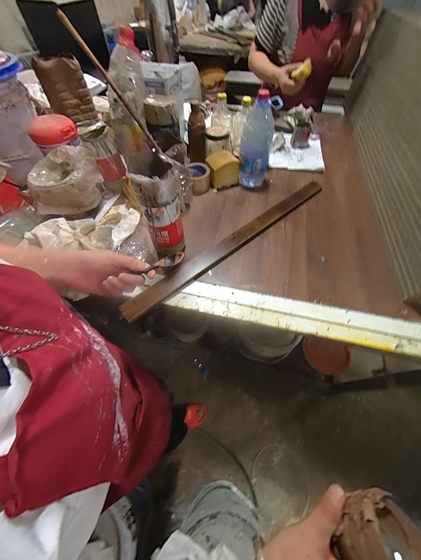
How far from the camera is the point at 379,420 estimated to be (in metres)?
1.062

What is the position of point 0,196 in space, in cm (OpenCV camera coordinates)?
(-61.1, -24.4, 58.6)

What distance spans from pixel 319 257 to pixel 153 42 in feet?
6.129

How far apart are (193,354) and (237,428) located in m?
0.436

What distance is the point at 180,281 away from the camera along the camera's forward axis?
0.501 m

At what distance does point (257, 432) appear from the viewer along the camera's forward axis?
3.441 ft

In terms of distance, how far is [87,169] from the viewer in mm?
599

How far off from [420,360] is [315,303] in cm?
22.7

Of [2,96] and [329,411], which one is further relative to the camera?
[329,411]

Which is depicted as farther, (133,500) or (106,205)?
(133,500)

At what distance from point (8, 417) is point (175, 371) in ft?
3.731

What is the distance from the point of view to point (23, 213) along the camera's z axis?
0.626 m

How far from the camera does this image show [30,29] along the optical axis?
1.560 meters

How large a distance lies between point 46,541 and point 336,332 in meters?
0.484

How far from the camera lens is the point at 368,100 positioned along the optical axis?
0.809m

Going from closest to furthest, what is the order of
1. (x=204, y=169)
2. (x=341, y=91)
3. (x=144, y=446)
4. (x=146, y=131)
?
(x=144, y=446), (x=146, y=131), (x=204, y=169), (x=341, y=91)

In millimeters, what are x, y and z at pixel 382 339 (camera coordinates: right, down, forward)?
(366, 127, 427)

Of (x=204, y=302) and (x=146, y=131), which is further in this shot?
(x=146, y=131)

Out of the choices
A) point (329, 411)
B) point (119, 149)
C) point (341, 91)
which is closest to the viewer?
point (119, 149)

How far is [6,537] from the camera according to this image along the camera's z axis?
4.49 inches

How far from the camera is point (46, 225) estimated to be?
0.541 m

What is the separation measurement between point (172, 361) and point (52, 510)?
1.134 meters

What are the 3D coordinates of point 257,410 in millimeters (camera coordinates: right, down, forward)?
(252, 699, 1100)
